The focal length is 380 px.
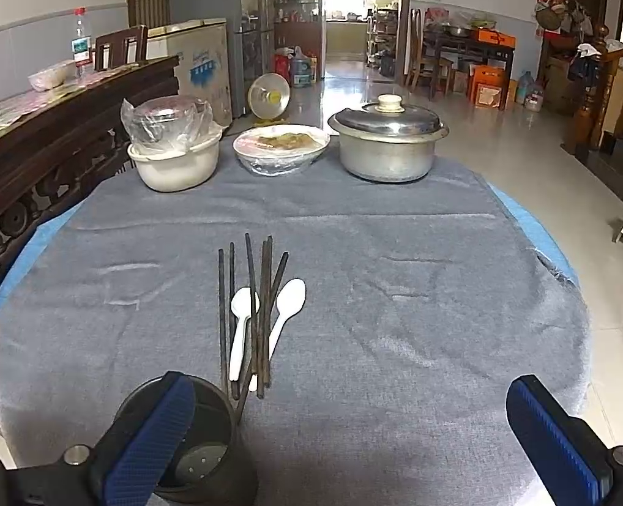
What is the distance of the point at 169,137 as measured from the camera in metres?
0.582

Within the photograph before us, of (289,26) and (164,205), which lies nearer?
(164,205)

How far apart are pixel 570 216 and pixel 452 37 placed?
2.650 metres

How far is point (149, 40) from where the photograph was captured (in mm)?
1477

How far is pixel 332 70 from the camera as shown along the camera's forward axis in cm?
460.6

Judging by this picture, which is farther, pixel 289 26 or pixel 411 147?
pixel 289 26

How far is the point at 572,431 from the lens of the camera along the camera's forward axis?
0.065m

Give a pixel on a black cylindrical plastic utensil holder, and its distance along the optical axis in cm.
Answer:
(195,452), 21.8 cm

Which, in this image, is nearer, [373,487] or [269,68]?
[373,487]

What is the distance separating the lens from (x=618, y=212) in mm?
1791

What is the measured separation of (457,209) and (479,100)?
3863 millimetres

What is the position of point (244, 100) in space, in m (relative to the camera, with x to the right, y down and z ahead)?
(-0.566, -1.243, 2.874)

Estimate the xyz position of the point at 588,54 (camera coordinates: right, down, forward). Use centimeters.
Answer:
(207.9, -157.8, 201.2)

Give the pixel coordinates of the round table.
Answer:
(403, 323)

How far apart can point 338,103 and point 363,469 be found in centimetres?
352.4

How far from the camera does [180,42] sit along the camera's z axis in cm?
167.4

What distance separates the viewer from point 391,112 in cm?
61.4

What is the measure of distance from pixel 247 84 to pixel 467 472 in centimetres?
317.7

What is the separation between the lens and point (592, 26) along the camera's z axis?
3305 millimetres
